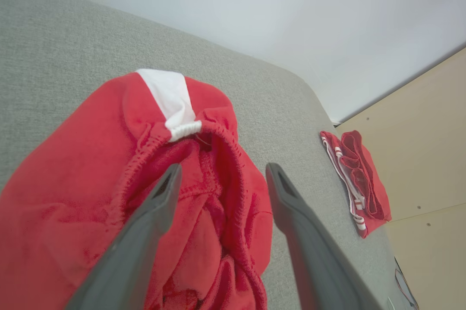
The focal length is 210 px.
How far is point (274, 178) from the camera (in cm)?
9.7
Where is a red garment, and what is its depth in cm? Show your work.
Pixel: (348, 152)
Opposite edges: (342, 136), (377, 227)
Size in the image = sqrt((377 - 342)^2 + (227 - 136)^2) = 97 px
True size ≈ 16.2 cm
Depth = focal length * true size / size in the image = 210 * 16.2 / 97 = 35.1 cm
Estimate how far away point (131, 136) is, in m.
0.13
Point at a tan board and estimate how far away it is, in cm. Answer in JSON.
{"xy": [426, 128], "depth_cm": 91.7}
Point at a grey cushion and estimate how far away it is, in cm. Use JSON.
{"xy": [36, 51], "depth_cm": 16.6}
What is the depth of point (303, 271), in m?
0.07
